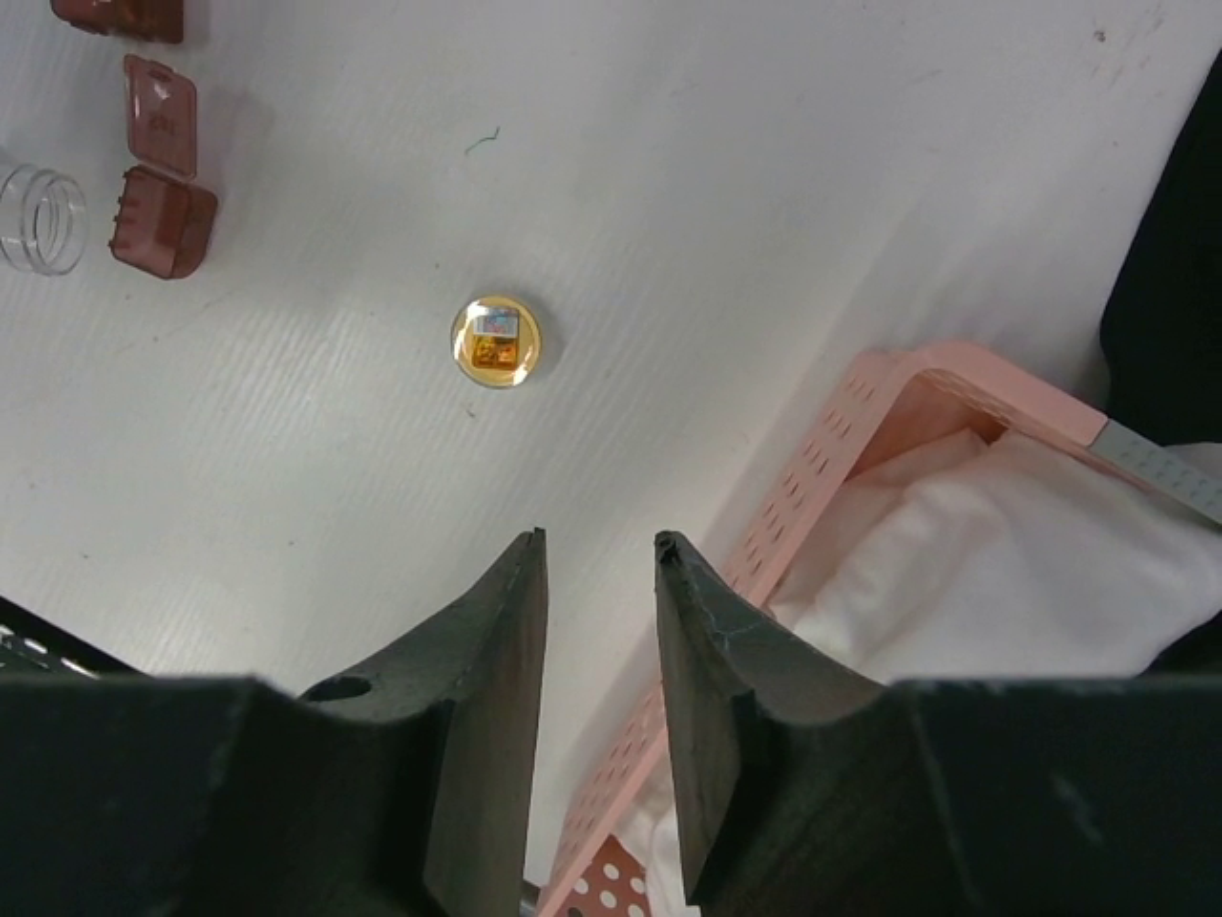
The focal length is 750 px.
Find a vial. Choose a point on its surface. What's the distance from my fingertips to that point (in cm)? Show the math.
Where the fingertips would meet: pixel (601, 545), depth ≈ 14.9 cm
Vial: pixel (44, 230), depth ≈ 31.7 cm
Ahead = object depth − fingertip depth = 31.7 − 14.9 = 16.8 cm
Right of the fingertips ≈ -24.1 cm
Down from the fingertips ≈ -11.6 cm
Total distance = √(ahead² + right² + down²) = √(16.8² + (-24.1)² + (-11.6)²) = 31.6 cm
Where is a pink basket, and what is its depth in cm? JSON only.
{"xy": [978, 390], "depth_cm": 23.4}
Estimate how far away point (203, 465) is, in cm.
34.0
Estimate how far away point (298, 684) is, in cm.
36.6
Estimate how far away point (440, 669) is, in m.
0.08
